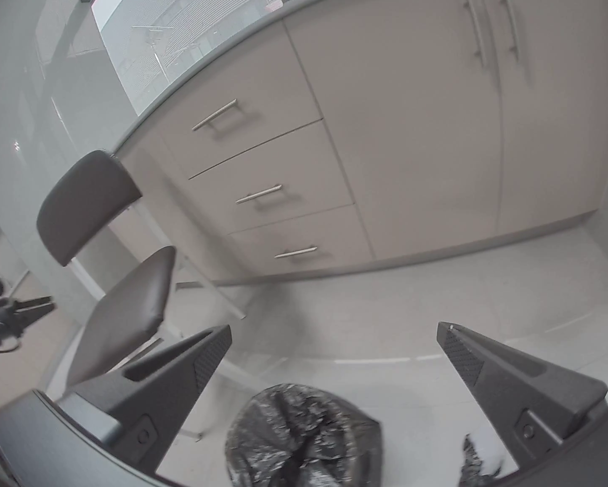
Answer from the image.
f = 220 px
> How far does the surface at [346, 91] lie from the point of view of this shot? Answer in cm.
Around 35.9 centimetres.
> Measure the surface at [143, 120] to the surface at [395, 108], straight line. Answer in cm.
It's about 67.4 centimetres.
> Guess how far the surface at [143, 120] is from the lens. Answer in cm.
I'd say 49.9 centimetres.
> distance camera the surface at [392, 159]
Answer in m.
The depth is 0.432 metres.
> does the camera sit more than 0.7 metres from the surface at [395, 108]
no
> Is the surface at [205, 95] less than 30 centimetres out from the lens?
no
